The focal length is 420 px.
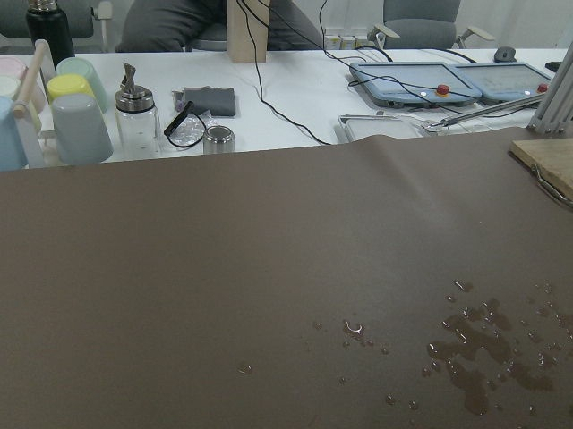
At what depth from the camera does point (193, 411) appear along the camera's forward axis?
12.74 inches

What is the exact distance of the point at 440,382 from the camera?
364 millimetres

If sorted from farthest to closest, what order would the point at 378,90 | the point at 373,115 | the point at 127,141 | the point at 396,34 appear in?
the point at 396,34 → the point at 378,90 → the point at 373,115 → the point at 127,141

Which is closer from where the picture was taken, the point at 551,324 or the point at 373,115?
the point at 551,324

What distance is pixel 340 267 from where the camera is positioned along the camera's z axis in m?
0.455

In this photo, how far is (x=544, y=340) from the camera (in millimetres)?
410

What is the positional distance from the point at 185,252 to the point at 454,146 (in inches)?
18.85

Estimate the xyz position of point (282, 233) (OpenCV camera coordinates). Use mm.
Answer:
(-5, 20, 486)

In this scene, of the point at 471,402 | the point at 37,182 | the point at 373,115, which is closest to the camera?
the point at 471,402

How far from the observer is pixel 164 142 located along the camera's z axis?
0.781 meters

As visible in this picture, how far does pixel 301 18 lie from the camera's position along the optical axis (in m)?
1.334

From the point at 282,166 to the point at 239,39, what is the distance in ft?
2.134

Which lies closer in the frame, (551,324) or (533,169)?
(551,324)

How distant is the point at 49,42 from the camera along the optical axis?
755 mm

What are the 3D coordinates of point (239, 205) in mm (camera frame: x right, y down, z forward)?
(-59, -15, 518)

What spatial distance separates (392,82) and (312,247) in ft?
2.389

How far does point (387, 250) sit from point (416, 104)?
640 mm

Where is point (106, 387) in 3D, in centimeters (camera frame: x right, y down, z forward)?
(-14.3, 13.6, 33.1)

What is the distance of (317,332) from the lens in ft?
1.280

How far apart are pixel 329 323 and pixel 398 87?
0.799 m

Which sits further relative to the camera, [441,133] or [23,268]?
[441,133]

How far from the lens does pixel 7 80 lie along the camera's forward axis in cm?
58.8

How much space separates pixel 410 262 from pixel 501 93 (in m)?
0.826
